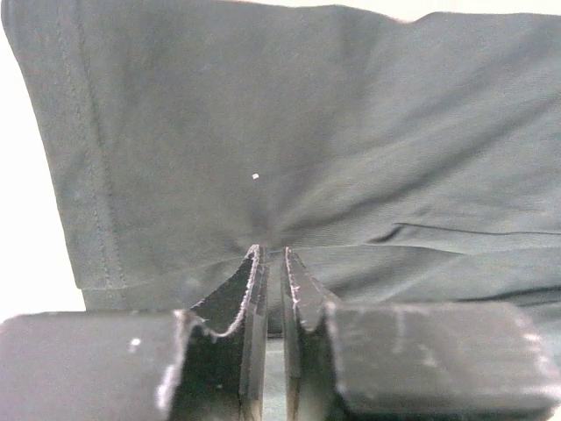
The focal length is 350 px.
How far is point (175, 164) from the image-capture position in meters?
0.15

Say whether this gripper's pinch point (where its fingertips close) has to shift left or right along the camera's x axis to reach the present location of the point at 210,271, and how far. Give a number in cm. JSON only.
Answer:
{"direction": "left", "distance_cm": 3.2}

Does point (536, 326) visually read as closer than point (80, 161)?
No

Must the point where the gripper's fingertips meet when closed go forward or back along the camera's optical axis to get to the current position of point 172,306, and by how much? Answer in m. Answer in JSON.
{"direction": "forward", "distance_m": 0.026}

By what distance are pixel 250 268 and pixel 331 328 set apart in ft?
0.26

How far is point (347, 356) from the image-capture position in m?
0.03

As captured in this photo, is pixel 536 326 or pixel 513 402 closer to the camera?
pixel 513 402

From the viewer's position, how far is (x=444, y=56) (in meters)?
0.15

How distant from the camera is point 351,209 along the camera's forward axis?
17.3 centimetres

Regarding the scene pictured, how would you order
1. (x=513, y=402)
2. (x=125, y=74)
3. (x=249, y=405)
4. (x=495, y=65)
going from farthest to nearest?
(x=495, y=65) → (x=125, y=74) → (x=249, y=405) → (x=513, y=402)

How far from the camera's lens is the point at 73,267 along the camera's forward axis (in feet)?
0.50

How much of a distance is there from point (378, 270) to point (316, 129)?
3.49 inches

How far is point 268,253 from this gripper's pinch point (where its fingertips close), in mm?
23

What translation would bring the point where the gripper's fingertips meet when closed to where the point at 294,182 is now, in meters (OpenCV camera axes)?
(0.010, -0.032, 0.012)

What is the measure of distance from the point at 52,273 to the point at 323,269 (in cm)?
13.5

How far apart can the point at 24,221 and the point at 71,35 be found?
0.09m

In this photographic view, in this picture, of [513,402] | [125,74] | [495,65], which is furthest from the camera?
[495,65]

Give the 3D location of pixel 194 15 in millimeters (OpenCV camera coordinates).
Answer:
(-33, -75, 130)

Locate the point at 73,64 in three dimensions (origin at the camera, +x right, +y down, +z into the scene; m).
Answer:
(-0.075, -0.054, 0.123)

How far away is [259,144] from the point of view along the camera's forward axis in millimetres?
151

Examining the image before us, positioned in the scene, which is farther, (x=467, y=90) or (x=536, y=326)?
(x=536, y=326)

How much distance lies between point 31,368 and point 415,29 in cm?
16.6

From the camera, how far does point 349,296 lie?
0.20 meters

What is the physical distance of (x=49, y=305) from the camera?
0.17 m

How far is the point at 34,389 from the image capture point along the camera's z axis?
2.9 centimetres

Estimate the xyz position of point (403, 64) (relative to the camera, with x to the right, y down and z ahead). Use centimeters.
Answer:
(5.3, -6.5, 14.9)

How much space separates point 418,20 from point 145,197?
0.454 feet
